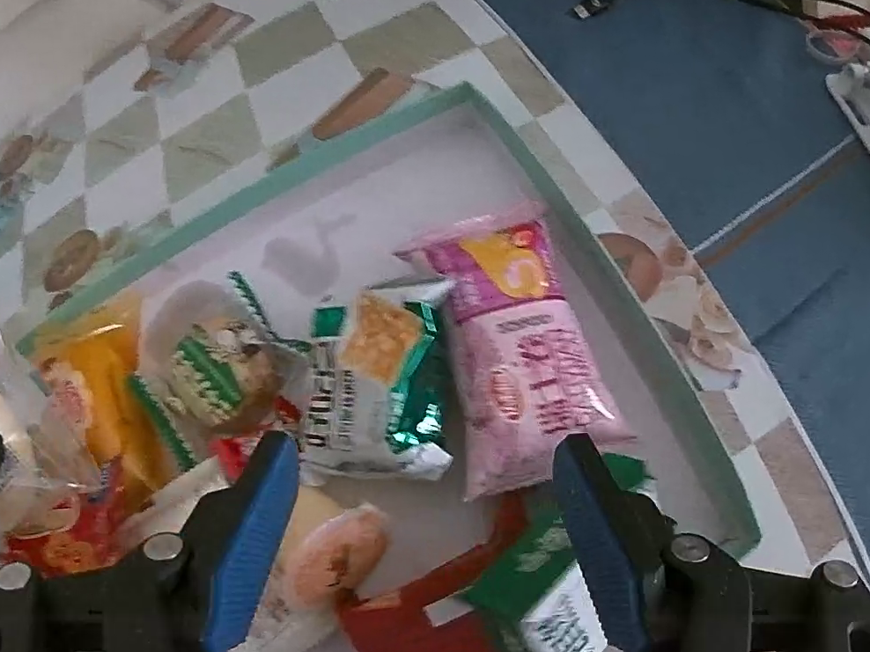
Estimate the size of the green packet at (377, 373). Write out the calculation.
Actual span ≈ 6.7 cm
Edges: (376, 476), (378, 285)
Span in the image = √((378 − 376)² + (476 − 285)²) = 191 px
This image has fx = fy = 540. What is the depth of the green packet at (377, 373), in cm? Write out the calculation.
Depth = focal length × actual span ÷ span in the image = 540 × 6.7 ÷ 191 = 18.9 cm
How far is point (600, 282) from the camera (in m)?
0.205
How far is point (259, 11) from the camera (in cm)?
34.3
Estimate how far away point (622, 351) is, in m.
0.205
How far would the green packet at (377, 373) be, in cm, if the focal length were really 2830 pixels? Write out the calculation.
Depth = focal length × actual span ÷ span in the image = 2830 × 6.7 ÷ 191 = 99.3 cm
